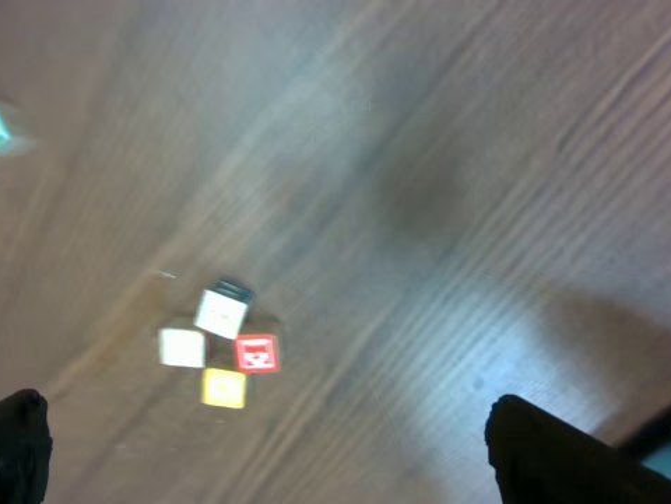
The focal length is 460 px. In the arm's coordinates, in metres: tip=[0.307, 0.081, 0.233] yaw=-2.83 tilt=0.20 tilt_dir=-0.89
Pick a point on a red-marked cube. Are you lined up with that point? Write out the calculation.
Red-marked cube: at (256, 345)
Spot straight below the gripper: (305, 218)
Error right in the picture ≈ -0.034 m
Error up in the picture ≈ -0.089 m
Picture right, in the arm's axes = (cos(yaw), sin(yaw)) = (cos(-2.83), sin(-2.83)) = (-0.952, -0.307)
Picture up, in the arm's axes = (-sin(yaw), cos(yaw)) = (0.307, -0.952)
Move = error right × picture right + error up × picture up = -0.034 × (-0.952, -0.307) + (-0.089) × (0.307, -0.952) = (0.005, 0.095) m
Goal = tip + move = (0.307, 0.081) + (0.005, 0.095) = (0.312, 0.176) m
Length of the move = √(0.005² + 0.095²) = 0.095 m
Lined up (within 0.02 m)? 0.095 ≥ 0.02, so no
